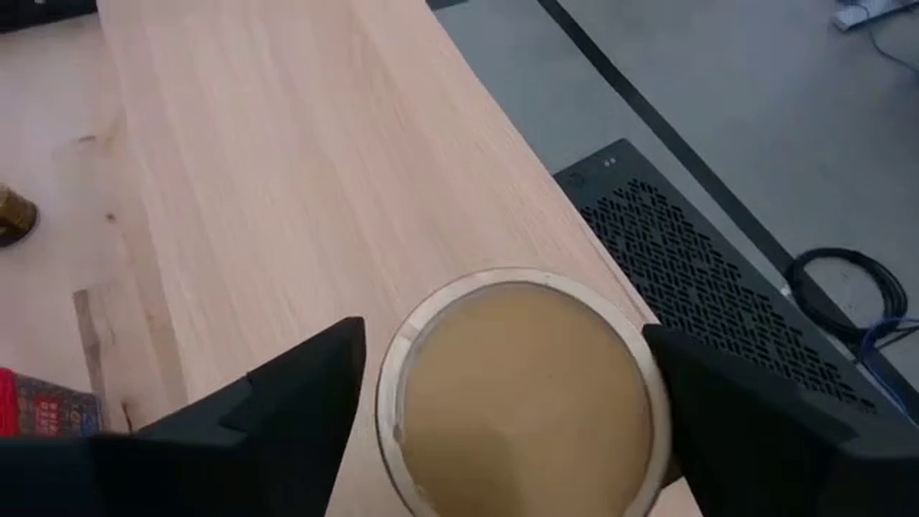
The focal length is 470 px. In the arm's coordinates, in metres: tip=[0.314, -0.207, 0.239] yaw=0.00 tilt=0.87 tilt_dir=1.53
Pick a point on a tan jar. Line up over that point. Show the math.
Tan jar: at (524, 395)
Where the gripper would land: (507, 341)
Gap right in the picture: about 0.001 m
Gap up in the picture: about -0.016 m
Picture right, in the arm's axes = (cos(yaw), sin(yaw)) = (cos(0.00), sin(0.00)) = (1.000, 0.000)
Picture up, in the arm's axes = (-sin(yaw), cos(yaw)) = (0.000, 1.000)
Move = gap right * picture right + gap up * picture up = 0.001 * (1.000, 0.000) + (-0.016) * (0.000, 1.000) = (0.001, -0.016) m
New position = tip + move = (0.314, -0.207) + (0.001, -0.016) = (0.315, -0.223) m
Length of the move = sqrt(0.001^2 + (-0.016)^2) = 0.016 m
Lined up to begin with (within 0.02 m)? 0.016 < 0.02, so yes
